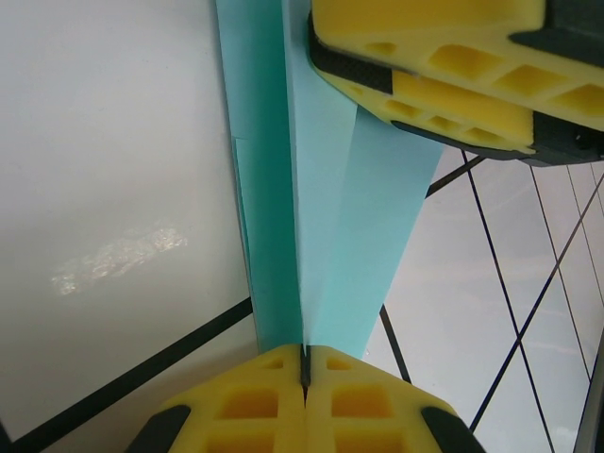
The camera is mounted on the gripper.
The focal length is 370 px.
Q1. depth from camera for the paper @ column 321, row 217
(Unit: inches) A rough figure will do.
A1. approximately 4 in

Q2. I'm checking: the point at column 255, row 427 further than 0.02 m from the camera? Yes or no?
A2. yes

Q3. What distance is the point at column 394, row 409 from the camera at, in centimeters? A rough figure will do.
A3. approximately 6 cm

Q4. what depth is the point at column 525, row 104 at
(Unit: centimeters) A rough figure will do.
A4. approximately 7 cm

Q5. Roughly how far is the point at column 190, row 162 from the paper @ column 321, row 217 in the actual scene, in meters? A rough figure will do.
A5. approximately 0.04 m

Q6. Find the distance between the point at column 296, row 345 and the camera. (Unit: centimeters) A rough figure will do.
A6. approximately 9 cm

